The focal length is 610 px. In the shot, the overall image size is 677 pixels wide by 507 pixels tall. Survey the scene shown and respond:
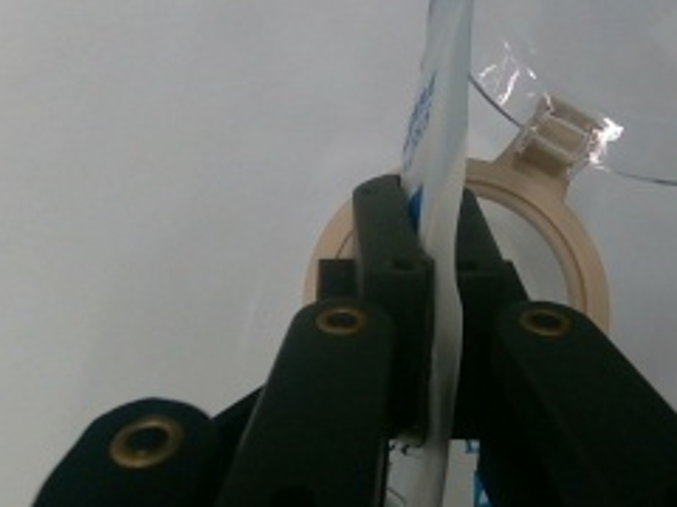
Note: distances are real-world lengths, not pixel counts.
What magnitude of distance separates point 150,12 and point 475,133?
156 millimetres

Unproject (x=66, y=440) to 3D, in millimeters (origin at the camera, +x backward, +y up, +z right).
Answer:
(-257, -77, -112)

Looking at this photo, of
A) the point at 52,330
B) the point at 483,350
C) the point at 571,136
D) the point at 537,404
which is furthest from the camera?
the point at 52,330

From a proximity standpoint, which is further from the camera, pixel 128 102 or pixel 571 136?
pixel 128 102

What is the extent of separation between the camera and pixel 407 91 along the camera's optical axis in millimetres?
261

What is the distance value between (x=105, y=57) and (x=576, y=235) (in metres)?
0.222

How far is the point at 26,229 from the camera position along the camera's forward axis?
270 mm

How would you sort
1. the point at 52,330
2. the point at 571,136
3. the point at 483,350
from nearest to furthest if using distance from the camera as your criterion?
the point at 483,350 < the point at 571,136 < the point at 52,330

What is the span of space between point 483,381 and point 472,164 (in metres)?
0.085

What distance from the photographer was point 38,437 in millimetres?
258

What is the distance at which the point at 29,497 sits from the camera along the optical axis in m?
0.256

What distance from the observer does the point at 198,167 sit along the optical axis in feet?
0.873

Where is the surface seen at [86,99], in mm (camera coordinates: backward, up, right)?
(-275, 69, -112)

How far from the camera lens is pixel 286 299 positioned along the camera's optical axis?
0.255 meters

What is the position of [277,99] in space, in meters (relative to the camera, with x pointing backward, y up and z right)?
(-0.266, 0.067, -0.026)

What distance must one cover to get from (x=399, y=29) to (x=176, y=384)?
179 mm

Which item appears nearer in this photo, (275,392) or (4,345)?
(275,392)

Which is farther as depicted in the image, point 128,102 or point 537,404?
point 128,102

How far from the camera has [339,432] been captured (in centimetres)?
6.0

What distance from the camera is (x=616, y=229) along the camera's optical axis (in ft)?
0.811

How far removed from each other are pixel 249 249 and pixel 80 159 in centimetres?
8.7

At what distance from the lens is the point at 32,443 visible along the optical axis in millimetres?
258

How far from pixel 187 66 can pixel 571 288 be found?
0.641 feet
